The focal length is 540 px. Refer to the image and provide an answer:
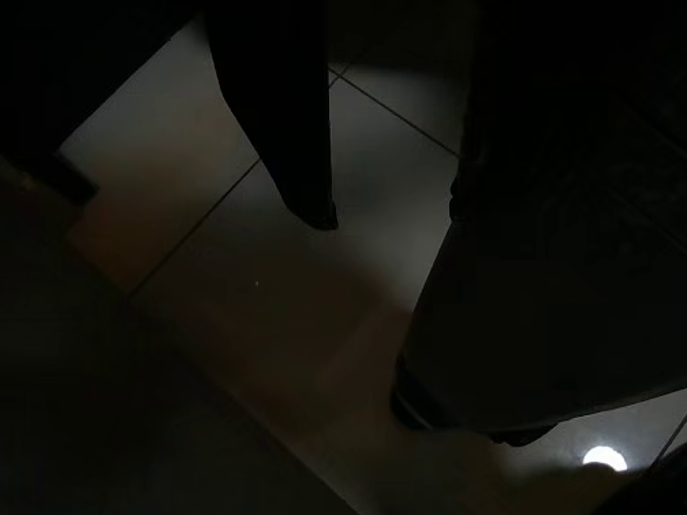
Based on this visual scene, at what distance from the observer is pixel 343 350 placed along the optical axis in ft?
1.880

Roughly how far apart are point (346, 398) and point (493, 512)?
18.6 cm

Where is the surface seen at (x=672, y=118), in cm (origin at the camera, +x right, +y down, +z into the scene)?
(5.4, -2.3, 8.9)

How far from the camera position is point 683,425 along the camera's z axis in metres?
0.542

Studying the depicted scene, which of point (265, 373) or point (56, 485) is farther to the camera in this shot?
point (265, 373)

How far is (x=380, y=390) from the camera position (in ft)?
1.816

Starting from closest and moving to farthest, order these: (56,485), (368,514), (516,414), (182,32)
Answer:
(56,485) < (516,414) < (368,514) < (182,32)

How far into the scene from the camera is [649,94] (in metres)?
0.095

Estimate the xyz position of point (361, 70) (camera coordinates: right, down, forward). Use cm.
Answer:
(2.1, -22.7, 67.2)

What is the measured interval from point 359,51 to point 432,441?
1.540ft

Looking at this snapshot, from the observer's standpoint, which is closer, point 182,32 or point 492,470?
point 492,470

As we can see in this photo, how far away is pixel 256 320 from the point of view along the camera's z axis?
1.949 feet

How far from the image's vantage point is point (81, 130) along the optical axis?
70.8 cm

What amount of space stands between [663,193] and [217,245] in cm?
56.9

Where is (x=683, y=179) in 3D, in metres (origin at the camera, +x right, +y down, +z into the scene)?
(0.058, -0.013, 0.092)

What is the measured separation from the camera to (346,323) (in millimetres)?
581

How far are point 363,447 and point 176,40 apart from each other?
57.3 centimetres

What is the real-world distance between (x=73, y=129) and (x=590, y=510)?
0.755 metres

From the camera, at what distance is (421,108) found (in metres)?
0.646

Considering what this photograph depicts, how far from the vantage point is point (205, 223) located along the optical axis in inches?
25.18

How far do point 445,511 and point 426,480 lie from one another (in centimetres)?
3.6

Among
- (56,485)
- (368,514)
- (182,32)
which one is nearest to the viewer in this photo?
(56,485)
